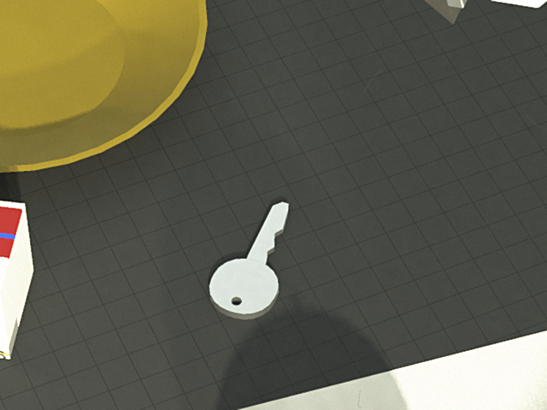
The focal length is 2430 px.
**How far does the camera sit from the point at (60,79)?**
~38.0 inches.

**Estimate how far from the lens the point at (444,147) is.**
~37.3 inches.

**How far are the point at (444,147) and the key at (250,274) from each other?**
~3.9 inches.

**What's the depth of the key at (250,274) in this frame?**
~35.6 inches.

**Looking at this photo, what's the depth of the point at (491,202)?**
~36.6 inches.

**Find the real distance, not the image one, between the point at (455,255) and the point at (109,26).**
~6.9 inches.

